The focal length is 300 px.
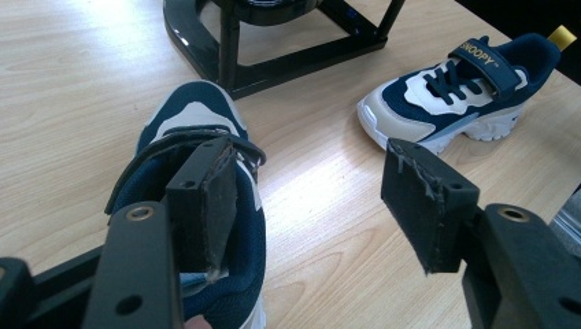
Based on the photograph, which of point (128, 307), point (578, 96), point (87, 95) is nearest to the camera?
point (128, 307)

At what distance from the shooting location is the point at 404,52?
1.405 ft

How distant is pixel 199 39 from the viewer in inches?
12.86

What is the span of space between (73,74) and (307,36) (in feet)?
0.890

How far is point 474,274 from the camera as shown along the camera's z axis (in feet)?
0.231

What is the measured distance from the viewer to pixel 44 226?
20.1 cm

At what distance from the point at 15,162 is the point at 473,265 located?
0.292 metres

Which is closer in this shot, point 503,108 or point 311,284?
point 311,284

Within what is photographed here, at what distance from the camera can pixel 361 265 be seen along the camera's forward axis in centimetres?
23.5

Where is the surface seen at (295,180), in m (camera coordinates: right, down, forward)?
(0.005, 0.014, 0.266)

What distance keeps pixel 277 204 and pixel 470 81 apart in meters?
0.233

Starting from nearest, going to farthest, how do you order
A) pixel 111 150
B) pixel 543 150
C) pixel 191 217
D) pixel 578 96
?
1. pixel 191 217
2. pixel 111 150
3. pixel 543 150
4. pixel 578 96

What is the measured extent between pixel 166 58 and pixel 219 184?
0.916 feet

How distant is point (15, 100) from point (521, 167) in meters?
0.512

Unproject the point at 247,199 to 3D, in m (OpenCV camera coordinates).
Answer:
(-0.021, 0.017, 0.148)

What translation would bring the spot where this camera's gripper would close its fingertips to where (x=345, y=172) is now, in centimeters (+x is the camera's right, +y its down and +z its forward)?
(4.3, 0.5, 17.1)

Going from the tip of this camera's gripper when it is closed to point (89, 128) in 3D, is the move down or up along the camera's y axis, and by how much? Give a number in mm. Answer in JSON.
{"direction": "up", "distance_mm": 33}

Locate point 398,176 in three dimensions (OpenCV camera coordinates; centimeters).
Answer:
(3.6, 0.4, 9.9)

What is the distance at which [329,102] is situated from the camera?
0.333 m

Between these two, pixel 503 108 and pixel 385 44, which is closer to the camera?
pixel 503 108

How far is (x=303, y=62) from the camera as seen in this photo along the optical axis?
0.346 metres

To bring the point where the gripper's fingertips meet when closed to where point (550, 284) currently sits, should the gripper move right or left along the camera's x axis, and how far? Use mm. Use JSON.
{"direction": "right", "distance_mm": 35}

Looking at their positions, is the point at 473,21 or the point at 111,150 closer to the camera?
the point at 111,150

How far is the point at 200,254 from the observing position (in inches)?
3.12

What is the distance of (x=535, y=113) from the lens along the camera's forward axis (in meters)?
0.415

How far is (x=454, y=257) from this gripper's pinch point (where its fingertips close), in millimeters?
52

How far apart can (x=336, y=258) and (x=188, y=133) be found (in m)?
0.150
